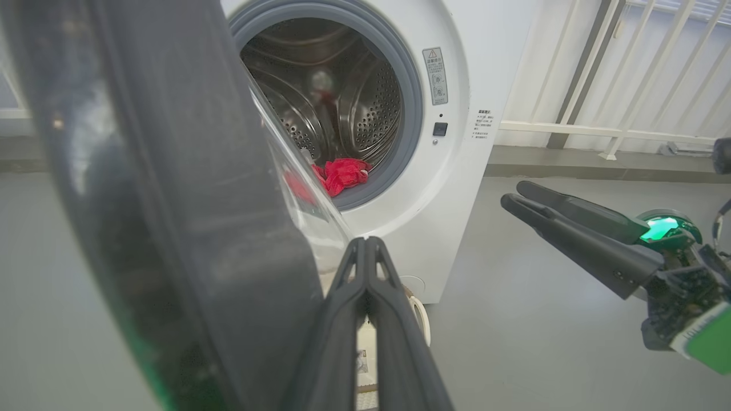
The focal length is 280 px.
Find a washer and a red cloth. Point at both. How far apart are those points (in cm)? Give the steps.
Washer: pixel (422, 116), depth ≈ 43.2 cm
Red cloth: pixel (344, 174), depth ≈ 51.3 cm
Difference across the image ≈ 15.5 cm
Depth difference = 51.3 - 43.2 = 8.1 cm
Total distance = √(difference across the image² + depth difference²) = √(15.5² + 8.1²) = 17.5 cm
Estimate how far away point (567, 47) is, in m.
1.210
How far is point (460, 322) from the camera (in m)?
0.649
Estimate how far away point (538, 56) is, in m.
1.196
